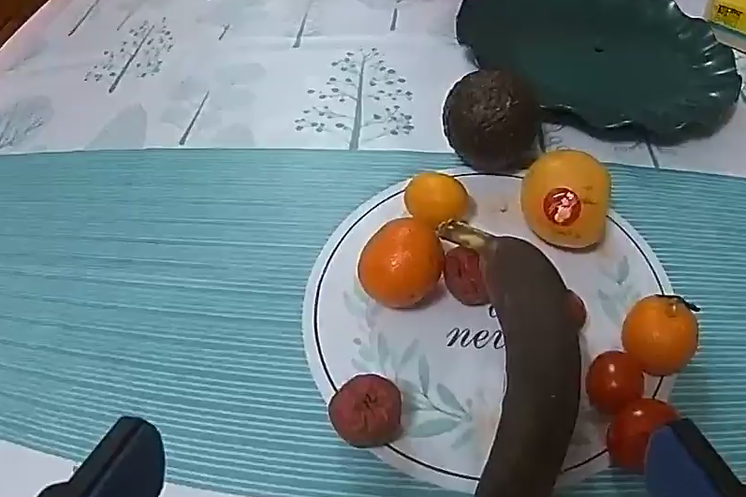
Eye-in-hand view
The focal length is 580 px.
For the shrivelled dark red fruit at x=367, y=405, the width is 3.2 cm.
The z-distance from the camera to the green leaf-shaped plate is 44.0 cm.
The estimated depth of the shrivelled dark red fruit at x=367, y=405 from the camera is 24.3 cm.
